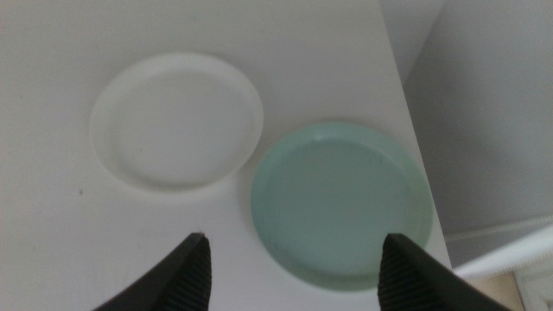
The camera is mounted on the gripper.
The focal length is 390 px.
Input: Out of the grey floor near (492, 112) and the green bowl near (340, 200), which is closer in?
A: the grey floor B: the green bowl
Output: B: the green bowl
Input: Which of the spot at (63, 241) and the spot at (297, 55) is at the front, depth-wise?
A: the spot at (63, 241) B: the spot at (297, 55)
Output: A: the spot at (63, 241)
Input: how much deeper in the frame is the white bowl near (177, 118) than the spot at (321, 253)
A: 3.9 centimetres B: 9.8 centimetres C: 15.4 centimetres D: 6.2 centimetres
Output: D: 6.2 centimetres
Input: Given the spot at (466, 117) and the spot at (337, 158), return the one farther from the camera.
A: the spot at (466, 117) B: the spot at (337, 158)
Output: A: the spot at (466, 117)
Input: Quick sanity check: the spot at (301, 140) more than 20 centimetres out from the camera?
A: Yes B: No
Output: A: Yes
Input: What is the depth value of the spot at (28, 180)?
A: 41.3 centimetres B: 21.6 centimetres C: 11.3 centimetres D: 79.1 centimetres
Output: A: 41.3 centimetres
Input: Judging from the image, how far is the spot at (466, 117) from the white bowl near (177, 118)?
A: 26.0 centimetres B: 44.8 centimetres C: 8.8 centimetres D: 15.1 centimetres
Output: B: 44.8 centimetres
